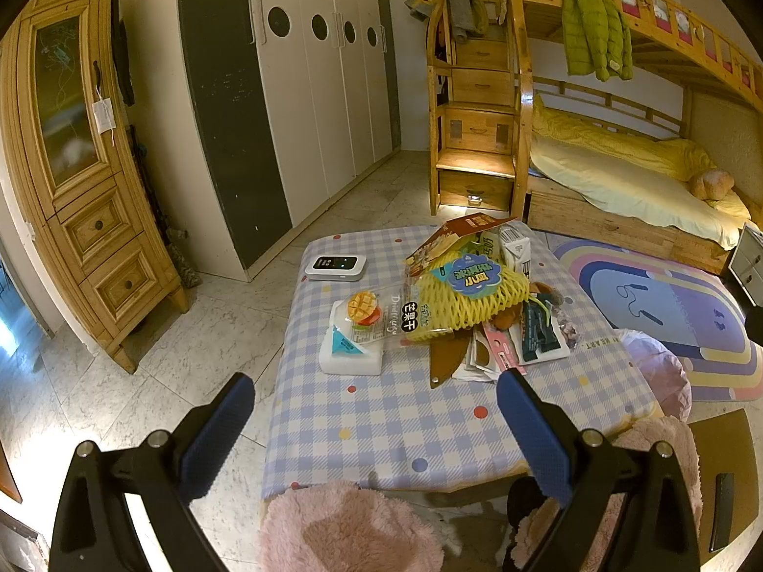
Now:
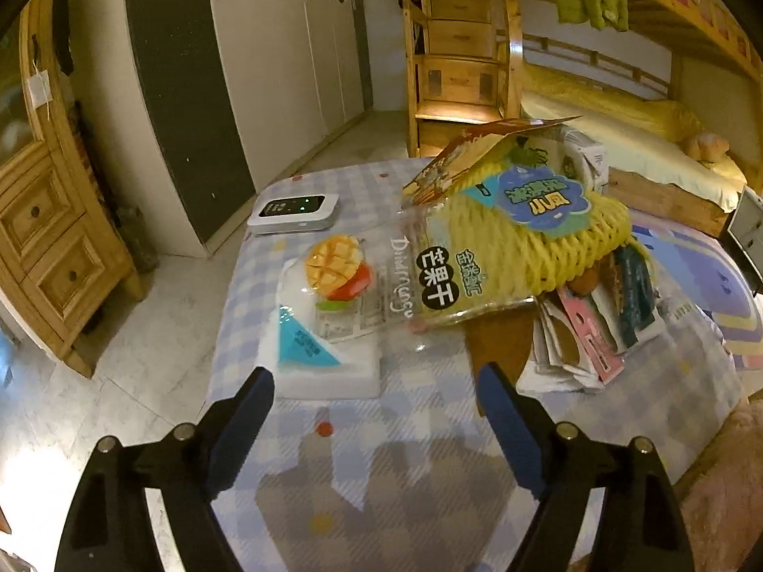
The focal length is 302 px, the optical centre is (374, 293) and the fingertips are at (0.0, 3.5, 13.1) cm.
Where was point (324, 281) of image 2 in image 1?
[356, 315]
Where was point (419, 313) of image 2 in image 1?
[399, 333]
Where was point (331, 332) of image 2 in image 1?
[359, 340]
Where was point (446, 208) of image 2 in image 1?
[422, 280]
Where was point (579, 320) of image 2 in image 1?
[497, 343]
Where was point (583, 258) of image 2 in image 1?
[489, 310]
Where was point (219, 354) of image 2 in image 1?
[290, 351]
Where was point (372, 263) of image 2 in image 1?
[381, 308]
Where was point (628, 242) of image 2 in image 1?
[529, 299]
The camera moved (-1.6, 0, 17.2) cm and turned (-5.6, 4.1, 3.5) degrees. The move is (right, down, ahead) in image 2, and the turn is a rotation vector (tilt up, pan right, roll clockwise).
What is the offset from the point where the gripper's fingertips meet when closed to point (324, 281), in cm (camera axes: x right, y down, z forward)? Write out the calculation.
Match in image 1: (356, 315)
Lens distortion: small
With the camera's turn undone = (356, 315) rotated by (5.6, -4.1, -3.5) degrees = (335, 287)
Parallax in x = 335 − 324 = 11 px
Pixels from centre = 335 − 374 = -39 px
Depth = (focal length × move right − pixels from centre × move ahead) / parallax = (302 × (-1.6) − (-39) × 17.2) / 11 = (-483.2 − (-670.8)) / 11 = 187.6 / 11 = 17.1 cm
Right of the camera = (x − centre x) × depth / focal length = (324 − 374) × 17.1 / 302 = -2.8 cm
Down from the camera = (y − centre y) × depth / focal length = (281 − 293) × 17.1 / 302 = -0.7 cm
From the fingertips = (right, down, depth) − fingertips = (-2.8, -0.7, 17.1) − (0.0, 3.5, 13.1) = (-2.8, -4.2, 4.0) cm
Would closing now pinch that exact spot? no
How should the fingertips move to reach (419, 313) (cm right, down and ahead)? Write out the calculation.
Match in image 1: (399, 333)
Lens distortion: small
With the camera's turn undone = (399, 333) rotated by (5.6, -4.1, -3.5) degrees = (379, 302)
Parallax in x = 379 − 419 = -40 px
Pixels from centre = 379 − 374 = 5 px
Depth = (focal length × move right − pixels from centre × move ahead) / parallax = (302 × (-1.6) − 5 × 17.2) / (-40) = (-483.2 − 86) / (-40) = -569.2 / (-40) = 14.2 cm
Right of the camera = (x − centre x) × depth / focal length = (419 − 374) × 14.2 / 302 = 2.1 cm
Down from the camera = (y − centre y) × depth / focal length = (313 − 293) × 14.2 / 302 = 0.9 cm
From the fingertips = (right, down, depth) − fingertips = (2.1, 0.9, 14.2) − (0.0, 3.5, 13.1) = (2.1, -2.6, 1.1) cm
Would closing now pinch that exact spot? no
